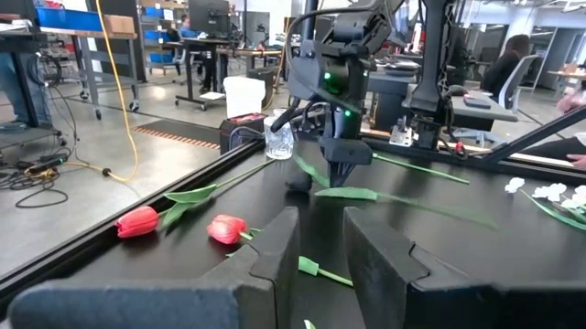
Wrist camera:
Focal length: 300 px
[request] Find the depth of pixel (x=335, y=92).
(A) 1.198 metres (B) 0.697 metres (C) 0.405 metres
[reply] C
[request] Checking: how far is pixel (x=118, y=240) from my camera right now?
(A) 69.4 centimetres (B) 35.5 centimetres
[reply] B
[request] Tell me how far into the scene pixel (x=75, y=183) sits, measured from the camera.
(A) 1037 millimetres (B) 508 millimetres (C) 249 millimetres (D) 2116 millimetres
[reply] D
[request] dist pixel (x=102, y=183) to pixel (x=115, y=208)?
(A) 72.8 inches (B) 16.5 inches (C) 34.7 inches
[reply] B
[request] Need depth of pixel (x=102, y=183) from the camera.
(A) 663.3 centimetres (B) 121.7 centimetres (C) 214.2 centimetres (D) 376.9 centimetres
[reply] C
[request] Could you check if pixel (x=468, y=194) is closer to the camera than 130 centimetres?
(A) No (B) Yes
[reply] B
